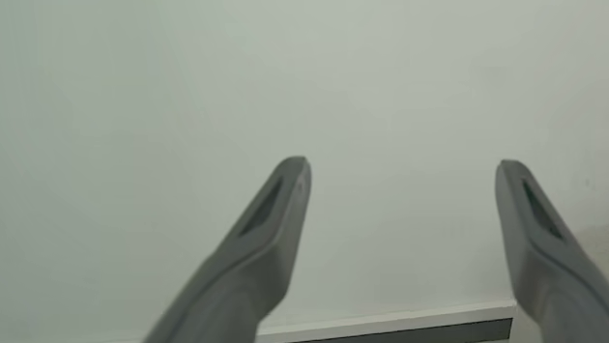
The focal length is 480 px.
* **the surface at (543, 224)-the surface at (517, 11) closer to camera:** surface at (543, 224)
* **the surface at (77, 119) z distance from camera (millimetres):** 720
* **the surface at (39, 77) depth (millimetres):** 706
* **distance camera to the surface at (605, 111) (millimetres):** 549
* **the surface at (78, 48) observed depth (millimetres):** 675
